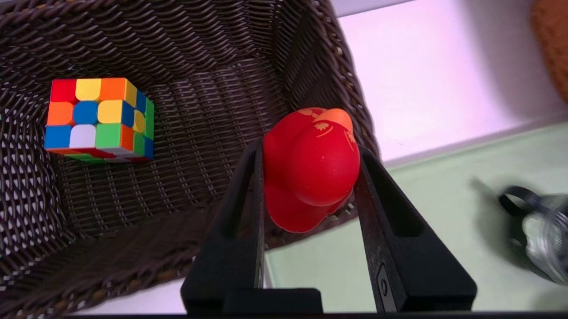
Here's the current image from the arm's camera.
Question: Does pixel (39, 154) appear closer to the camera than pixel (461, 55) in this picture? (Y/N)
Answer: Y.

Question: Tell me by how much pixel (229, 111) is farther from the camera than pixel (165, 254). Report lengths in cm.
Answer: Approx. 9.8 centimeters.

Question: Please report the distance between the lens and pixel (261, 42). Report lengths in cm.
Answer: Approx. 26.1 centimeters.

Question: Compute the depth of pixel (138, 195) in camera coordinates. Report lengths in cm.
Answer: Approx. 26.1 centimeters.

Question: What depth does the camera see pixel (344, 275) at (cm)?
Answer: Approx. 26.0 centimeters.

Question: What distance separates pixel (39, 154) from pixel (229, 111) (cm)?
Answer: Approx. 17.5 centimeters.

